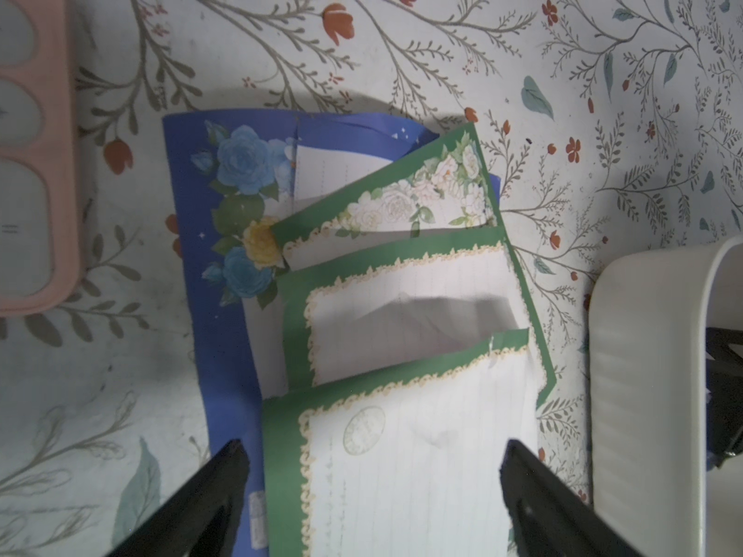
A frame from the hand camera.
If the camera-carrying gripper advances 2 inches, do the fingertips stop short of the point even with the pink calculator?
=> no
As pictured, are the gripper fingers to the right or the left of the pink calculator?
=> right
